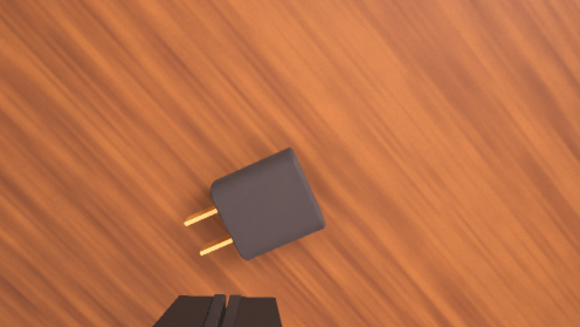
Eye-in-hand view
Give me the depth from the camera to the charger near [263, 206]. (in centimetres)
I'd say 14.4 centimetres.

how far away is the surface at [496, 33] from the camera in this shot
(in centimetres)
Roughly 14.9 centimetres.

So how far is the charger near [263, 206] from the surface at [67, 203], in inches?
3.2 inches

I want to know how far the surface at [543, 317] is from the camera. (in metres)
0.174 metres, roughly.

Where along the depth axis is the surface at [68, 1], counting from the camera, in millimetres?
146 millimetres or so.

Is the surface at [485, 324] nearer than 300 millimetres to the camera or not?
Yes.

